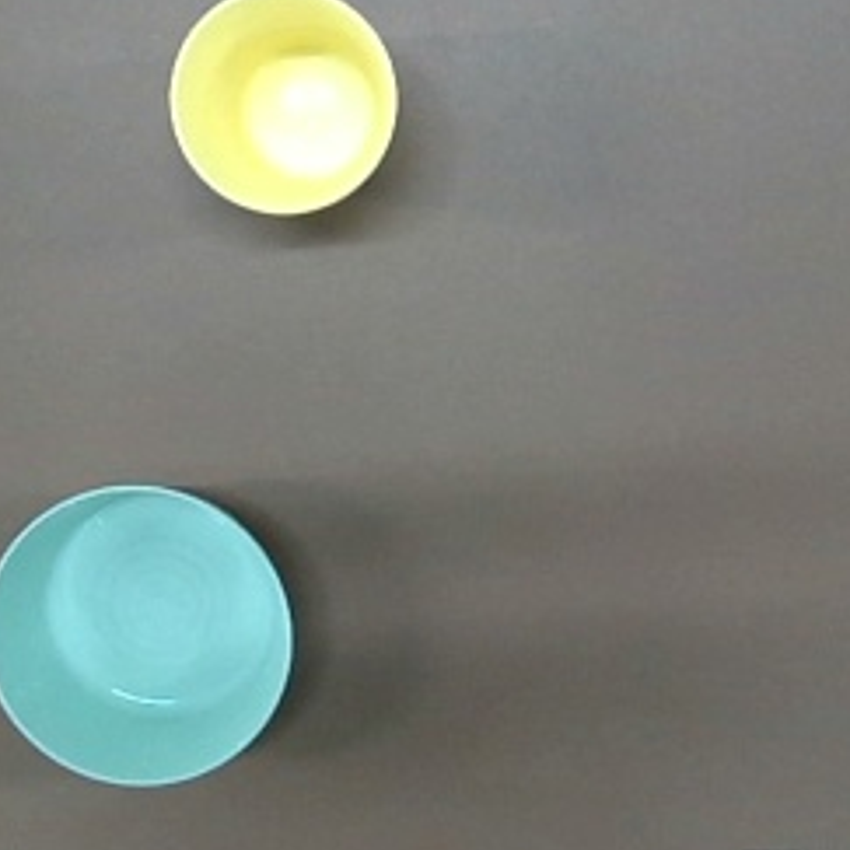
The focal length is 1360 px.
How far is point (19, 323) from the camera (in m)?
0.553
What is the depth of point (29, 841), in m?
0.582
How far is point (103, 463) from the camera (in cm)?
56.0
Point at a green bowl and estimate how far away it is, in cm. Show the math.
Location: (134, 606)
Edges: (138, 487), (138, 785)
Size in the image = 785 - 487 = 298 px
Physical size ≈ 11.8 cm
Distance = focal length · physical size / size in the image = 1360 · 11.8 / 298 = 53.9 cm
